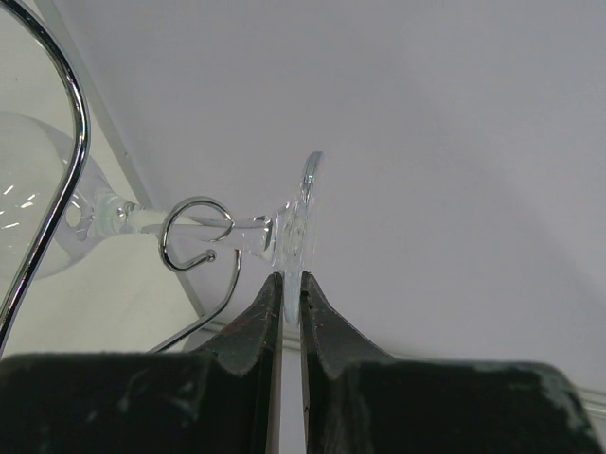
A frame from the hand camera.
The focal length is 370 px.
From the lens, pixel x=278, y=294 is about 11.9cm away.
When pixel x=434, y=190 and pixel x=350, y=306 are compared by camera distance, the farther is pixel x=350, y=306.
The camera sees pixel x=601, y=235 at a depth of 43.2cm.
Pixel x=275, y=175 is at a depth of 51.7cm.
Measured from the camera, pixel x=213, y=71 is 43.5cm away.
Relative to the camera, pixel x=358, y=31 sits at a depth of 36.4cm.
